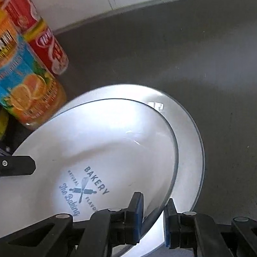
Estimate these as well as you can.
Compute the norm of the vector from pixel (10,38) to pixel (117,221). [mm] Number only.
240

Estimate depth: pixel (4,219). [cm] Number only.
18.0

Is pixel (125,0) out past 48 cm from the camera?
No.

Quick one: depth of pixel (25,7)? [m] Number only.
0.313

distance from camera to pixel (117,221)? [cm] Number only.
9.8

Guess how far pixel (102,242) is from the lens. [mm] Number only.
70

